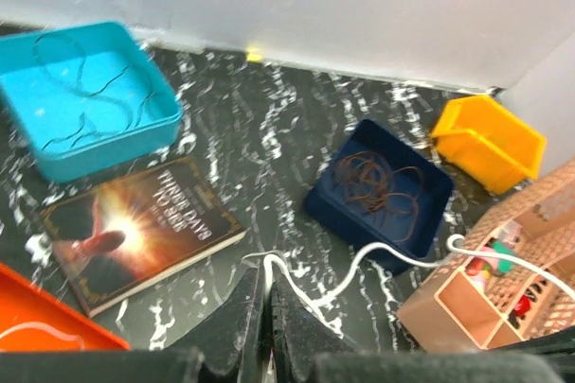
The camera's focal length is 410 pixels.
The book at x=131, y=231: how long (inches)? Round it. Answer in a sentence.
The real-world length of the book at x=131, y=231 comes to approximately 8 in.

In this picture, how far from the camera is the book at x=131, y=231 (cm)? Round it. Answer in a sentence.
The book at x=131, y=231 sits 49 cm from the camera.

